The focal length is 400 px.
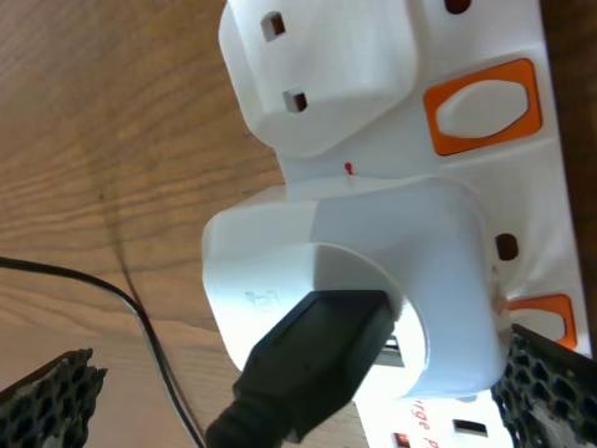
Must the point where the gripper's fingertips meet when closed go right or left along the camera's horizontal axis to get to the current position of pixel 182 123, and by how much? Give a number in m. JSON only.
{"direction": "left", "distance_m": 0.041}

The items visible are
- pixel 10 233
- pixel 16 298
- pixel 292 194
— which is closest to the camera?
pixel 292 194

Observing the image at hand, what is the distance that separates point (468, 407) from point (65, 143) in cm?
21.2

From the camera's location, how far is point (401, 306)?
0.233ft

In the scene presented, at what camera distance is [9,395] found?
0.221 feet

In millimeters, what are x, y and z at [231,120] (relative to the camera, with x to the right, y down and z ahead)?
(-25, -38, 147)

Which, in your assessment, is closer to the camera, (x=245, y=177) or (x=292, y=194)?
(x=292, y=194)

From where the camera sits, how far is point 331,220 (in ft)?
0.257

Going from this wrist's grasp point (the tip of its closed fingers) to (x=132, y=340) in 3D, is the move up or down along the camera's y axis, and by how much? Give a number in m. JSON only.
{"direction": "down", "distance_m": 0.038}

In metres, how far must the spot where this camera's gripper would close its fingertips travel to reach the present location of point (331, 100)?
0.065

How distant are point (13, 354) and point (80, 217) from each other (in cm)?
25.1

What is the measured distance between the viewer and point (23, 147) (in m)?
0.225

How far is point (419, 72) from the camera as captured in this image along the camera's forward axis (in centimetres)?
8.5

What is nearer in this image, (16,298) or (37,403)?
(37,403)

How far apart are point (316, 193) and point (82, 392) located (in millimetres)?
69

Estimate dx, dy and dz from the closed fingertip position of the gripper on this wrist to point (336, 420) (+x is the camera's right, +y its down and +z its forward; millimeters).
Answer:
(22, 53, 86)

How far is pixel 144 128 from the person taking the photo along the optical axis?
17.0cm

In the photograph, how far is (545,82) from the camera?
0.084 m

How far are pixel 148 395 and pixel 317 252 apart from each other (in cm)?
23.8

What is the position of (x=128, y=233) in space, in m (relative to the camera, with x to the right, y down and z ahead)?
(-0.088, 0.005, 0.205)

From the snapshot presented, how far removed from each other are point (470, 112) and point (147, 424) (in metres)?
0.293

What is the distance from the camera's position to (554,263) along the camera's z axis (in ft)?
0.307

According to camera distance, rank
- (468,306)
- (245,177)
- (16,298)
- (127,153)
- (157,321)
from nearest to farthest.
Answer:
(468,306), (245,177), (127,153), (157,321), (16,298)

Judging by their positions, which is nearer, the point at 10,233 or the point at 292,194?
the point at 292,194

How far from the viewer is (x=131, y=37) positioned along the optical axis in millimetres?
155

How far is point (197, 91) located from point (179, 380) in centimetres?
16.8

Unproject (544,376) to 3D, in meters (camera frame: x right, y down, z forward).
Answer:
(0.047, 0.029, 0.079)
